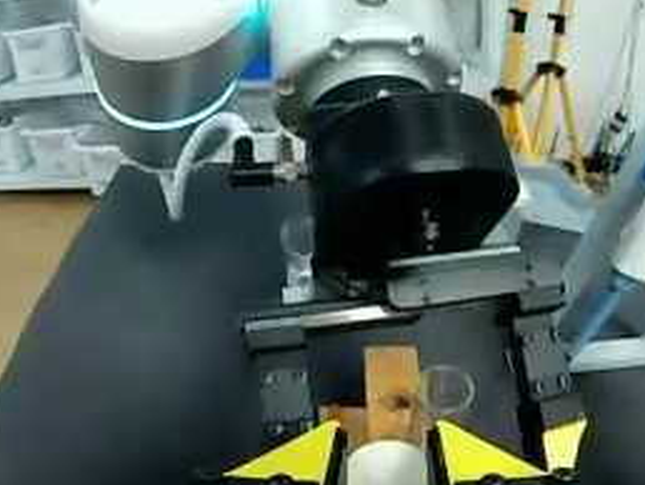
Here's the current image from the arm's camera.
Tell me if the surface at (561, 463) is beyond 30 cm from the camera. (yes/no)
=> No.
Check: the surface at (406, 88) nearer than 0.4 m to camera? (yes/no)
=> Yes.
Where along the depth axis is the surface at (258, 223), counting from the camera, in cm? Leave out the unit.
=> 63.2
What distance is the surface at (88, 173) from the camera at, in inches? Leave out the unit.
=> 75.5
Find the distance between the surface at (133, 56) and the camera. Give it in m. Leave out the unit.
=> 0.256
